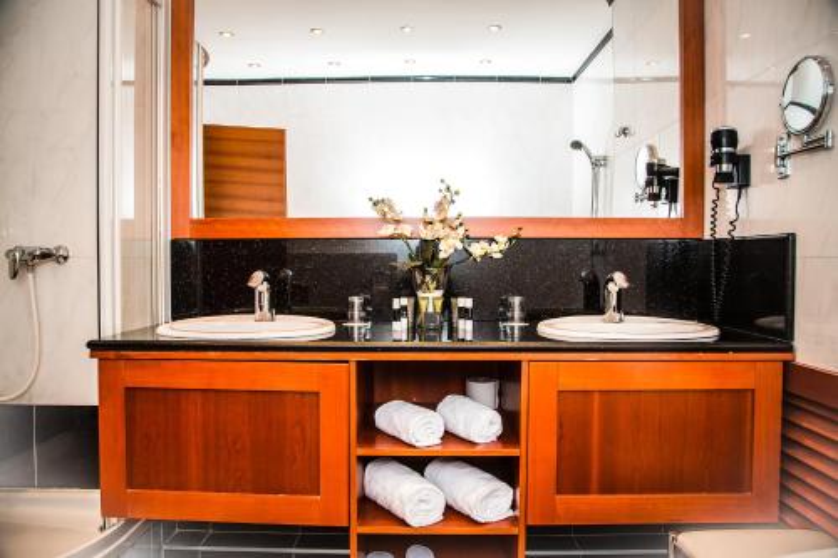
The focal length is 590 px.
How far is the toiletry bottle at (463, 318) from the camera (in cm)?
181.2
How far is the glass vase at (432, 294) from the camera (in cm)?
189.1
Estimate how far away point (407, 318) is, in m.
1.819
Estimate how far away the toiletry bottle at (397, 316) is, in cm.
182.7
